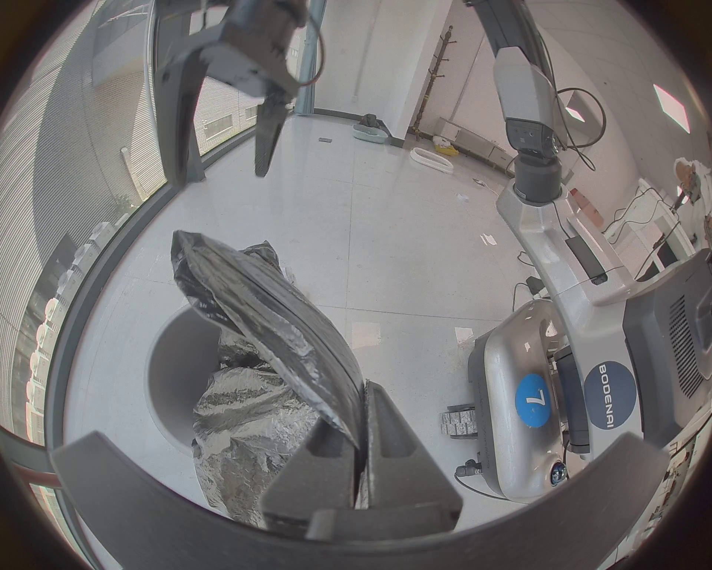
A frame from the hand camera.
pixel column 323, row 218 camera distance	31.2 inches
direct distance pixel column 488, row 131–pixel column 386, row 357	149.3 inches
distance camera to pixel column 366, row 363	19.3 inches
measured distance pixel column 366, row 363 to pixel column 323, row 218	23.7 inches
pixel column 241, row 135 depth (from camera)	46.4 inches
distance from camera to pixel column 488, row 131	86.9 inches
measured depth of pixel column 477, row 157	102.3 inches
